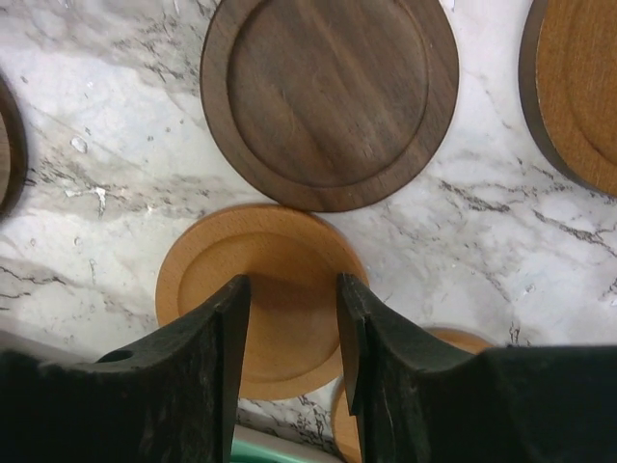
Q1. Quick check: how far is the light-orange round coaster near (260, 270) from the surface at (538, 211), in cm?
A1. Approx. 11.4 centimeters.

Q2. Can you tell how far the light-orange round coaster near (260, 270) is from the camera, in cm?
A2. Approx. 15.3 centimeters.

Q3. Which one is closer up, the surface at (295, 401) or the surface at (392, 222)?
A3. The surface at (392, 222).

